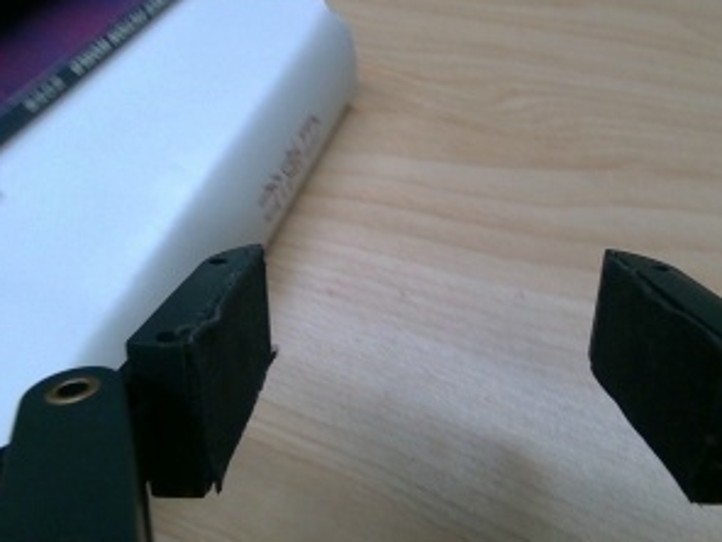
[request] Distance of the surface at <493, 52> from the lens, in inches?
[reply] Around 8 in
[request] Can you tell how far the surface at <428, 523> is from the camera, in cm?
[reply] Around 12 cm
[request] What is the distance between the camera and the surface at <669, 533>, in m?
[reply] Around 0.11 m
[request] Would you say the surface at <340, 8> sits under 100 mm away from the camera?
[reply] No
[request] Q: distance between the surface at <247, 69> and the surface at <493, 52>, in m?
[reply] Around 0.11 m
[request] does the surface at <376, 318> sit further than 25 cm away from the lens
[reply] No
